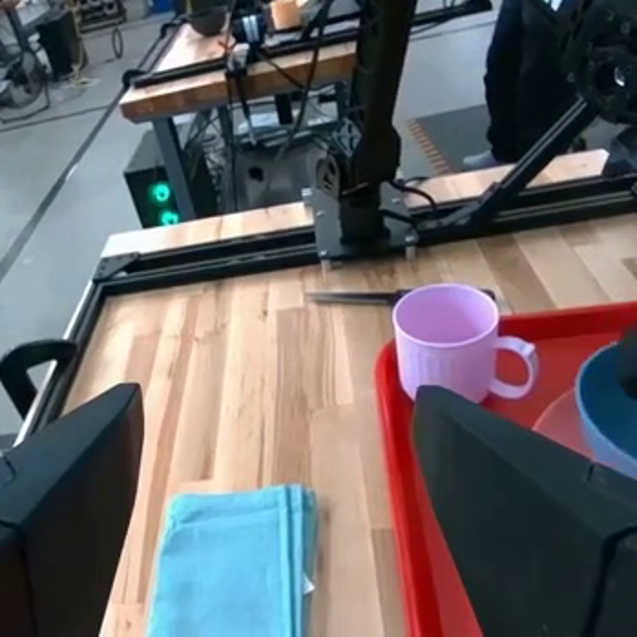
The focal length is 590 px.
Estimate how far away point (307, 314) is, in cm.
72.0
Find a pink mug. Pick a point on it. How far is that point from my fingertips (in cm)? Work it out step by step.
Where the fingertips would meet: pixel (289, 417), depth ≈ 11.0 cm
Pink mug: pixel (446, 316), depth ≈ 55.6 cm
Ahead = object depth - fingertip depth = 55.6 - 11.0 = 44.6 cm
Right of the fingertips ≈ 18.9 cm
Down from the fingertips ≈ -1.6 cm
Straight-line distance = √(ahead² + right² + down²) = √(44.6² + 18.9² + (-1.6)²) = 48.5 cm
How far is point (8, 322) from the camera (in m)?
2.569
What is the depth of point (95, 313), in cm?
81.4
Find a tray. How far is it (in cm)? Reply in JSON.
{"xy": [572, 333], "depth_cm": 58.4}
